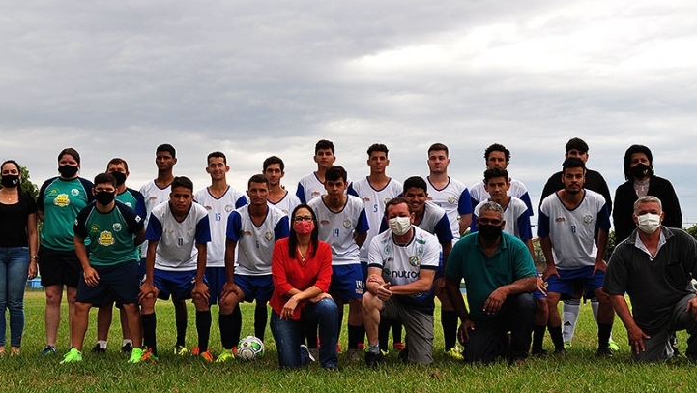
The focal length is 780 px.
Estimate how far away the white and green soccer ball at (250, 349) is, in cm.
851.6
